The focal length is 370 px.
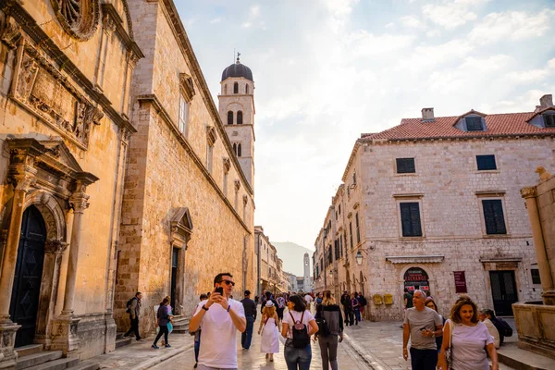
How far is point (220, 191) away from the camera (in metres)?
25.0

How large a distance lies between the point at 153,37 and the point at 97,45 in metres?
4.61

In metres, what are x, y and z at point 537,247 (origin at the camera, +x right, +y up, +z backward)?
(7.06, -1.69, -10.09)

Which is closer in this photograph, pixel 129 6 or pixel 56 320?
pixel 56 320

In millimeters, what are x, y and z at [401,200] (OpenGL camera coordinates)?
(7192, -882, -21516)

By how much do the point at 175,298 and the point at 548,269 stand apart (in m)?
13.0

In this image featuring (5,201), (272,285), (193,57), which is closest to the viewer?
(5,201)

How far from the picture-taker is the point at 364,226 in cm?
2145

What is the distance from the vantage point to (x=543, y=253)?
9.91 metres

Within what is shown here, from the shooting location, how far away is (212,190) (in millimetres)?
22859

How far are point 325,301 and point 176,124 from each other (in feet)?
37.2

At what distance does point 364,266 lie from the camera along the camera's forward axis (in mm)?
21828

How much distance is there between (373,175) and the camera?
71.8 ft

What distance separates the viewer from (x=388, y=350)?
34.2 feet

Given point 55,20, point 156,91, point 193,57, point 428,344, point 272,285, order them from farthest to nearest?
1. point 272,285
2. point 193,57
3. point 156,91
4. point 55,20
5. point 428,344

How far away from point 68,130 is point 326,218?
40188mm

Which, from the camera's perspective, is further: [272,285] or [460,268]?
[272,285]

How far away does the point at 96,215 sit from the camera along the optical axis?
30.3 feet

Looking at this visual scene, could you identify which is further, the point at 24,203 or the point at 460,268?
the point at 460,268

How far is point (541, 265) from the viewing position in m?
9.95

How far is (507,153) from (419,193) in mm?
5870

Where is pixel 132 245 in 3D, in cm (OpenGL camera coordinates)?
(-459, -192, -1180)

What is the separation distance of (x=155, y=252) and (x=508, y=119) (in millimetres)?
23918
